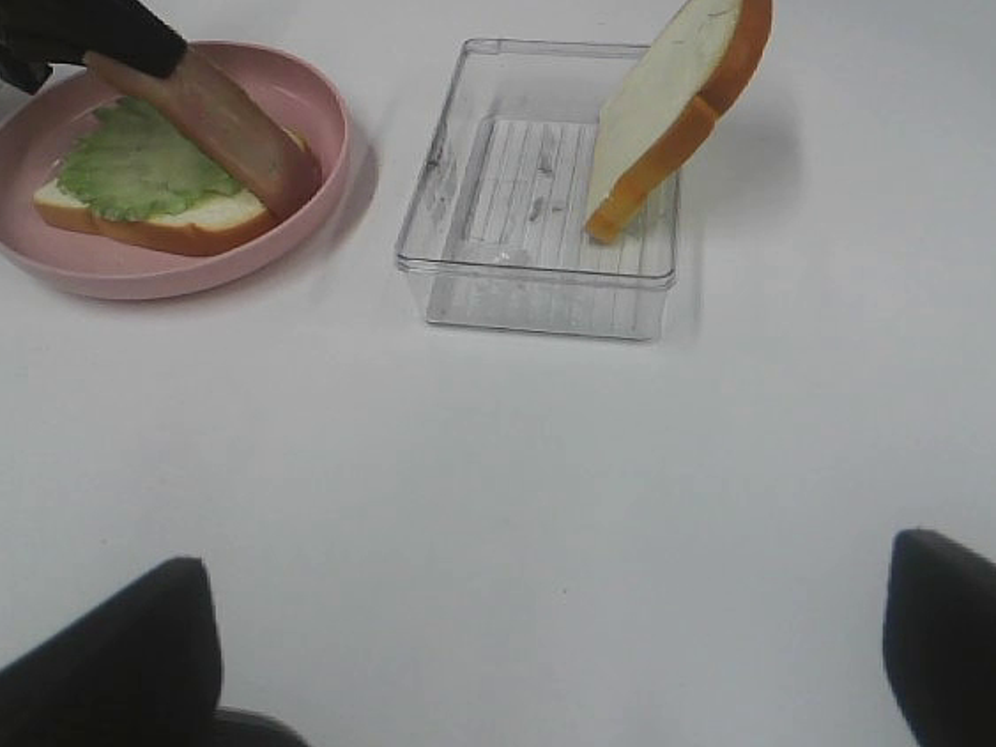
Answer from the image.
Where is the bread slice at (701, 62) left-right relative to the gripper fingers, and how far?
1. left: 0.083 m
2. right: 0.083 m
2
